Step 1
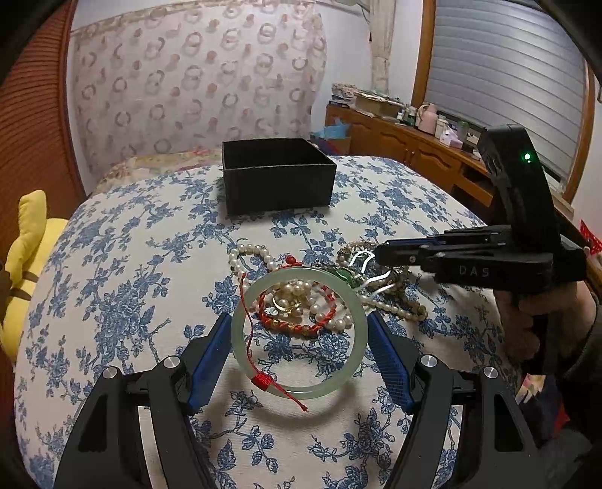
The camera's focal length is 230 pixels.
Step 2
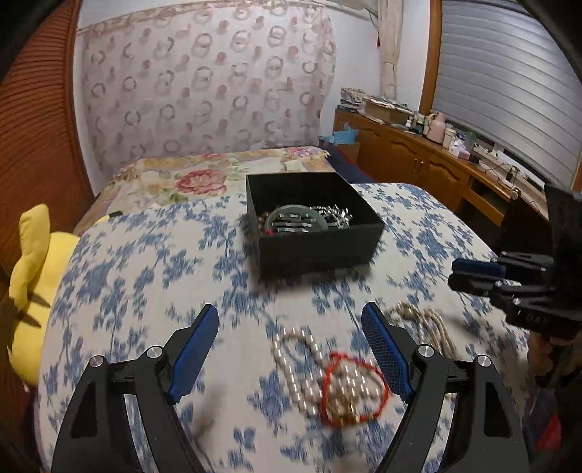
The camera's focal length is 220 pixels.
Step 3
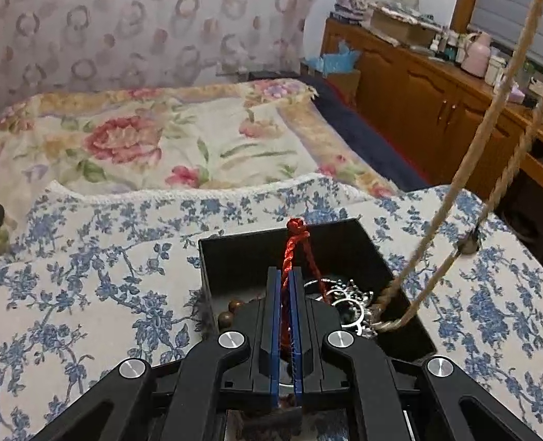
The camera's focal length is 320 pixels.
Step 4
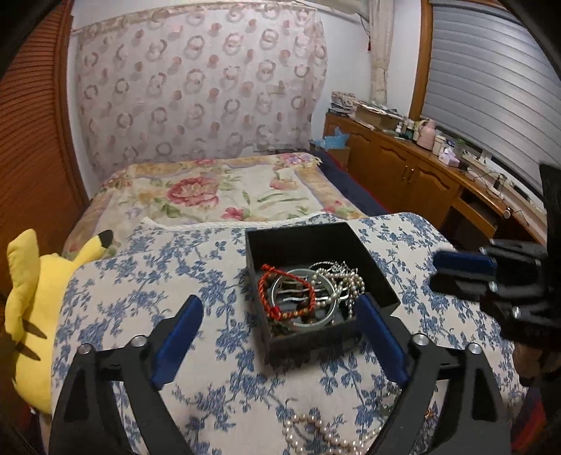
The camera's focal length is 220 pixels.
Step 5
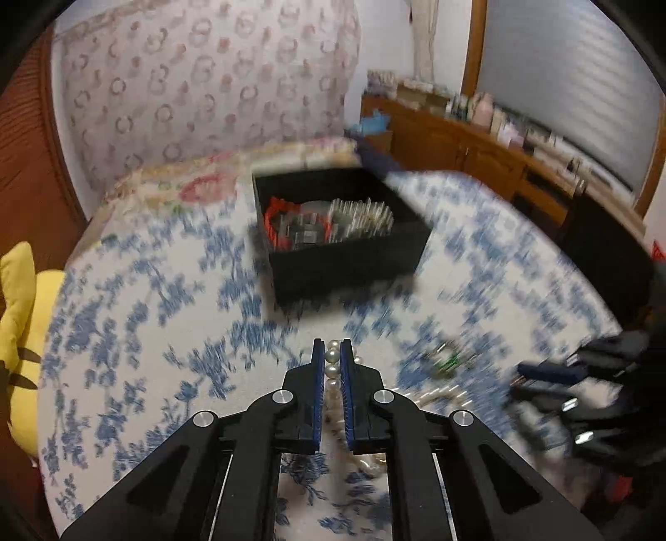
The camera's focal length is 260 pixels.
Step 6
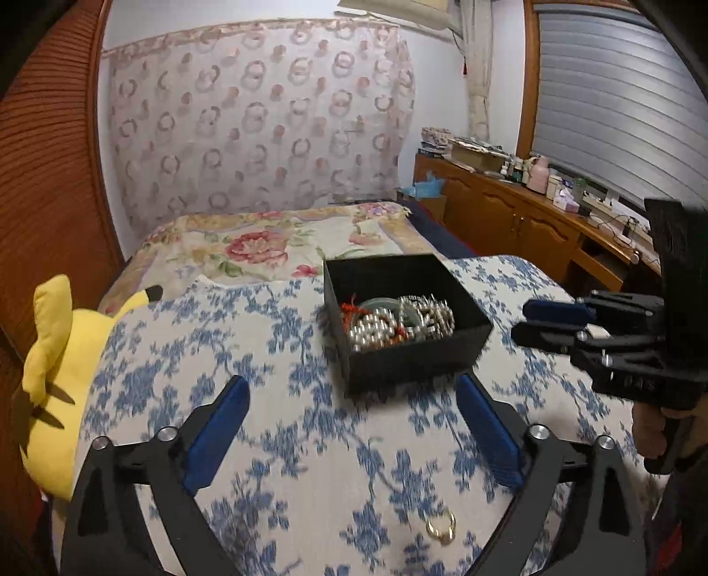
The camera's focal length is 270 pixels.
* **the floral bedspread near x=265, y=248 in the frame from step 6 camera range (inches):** 40
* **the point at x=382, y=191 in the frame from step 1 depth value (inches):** 14
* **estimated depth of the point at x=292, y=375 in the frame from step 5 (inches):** 4
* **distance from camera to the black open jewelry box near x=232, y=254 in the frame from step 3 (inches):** 9
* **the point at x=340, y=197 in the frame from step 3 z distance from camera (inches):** 28
